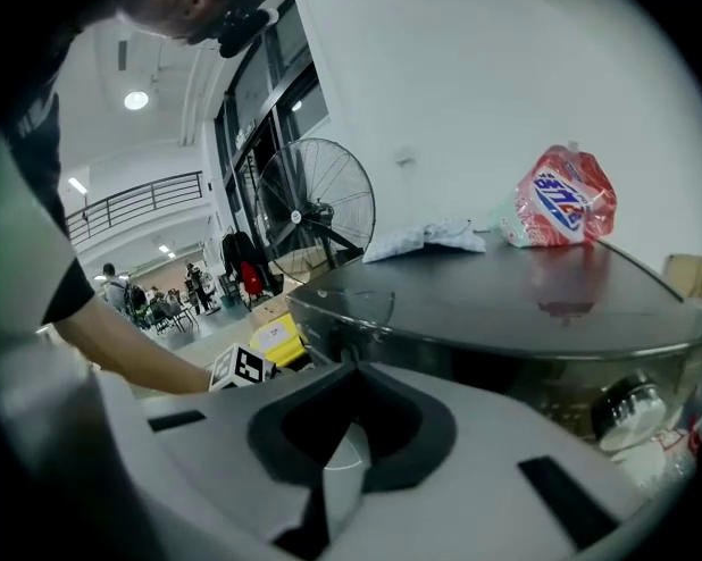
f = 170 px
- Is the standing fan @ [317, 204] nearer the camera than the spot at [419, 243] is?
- no
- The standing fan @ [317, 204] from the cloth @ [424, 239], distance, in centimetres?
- 71.3 cm
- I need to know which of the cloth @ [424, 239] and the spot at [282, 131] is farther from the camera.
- the spot at [282, 131]
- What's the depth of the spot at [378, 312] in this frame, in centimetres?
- 18.0 cm
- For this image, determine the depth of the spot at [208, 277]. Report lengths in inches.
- 151.1 in
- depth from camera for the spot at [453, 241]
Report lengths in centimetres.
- 30.3 cm
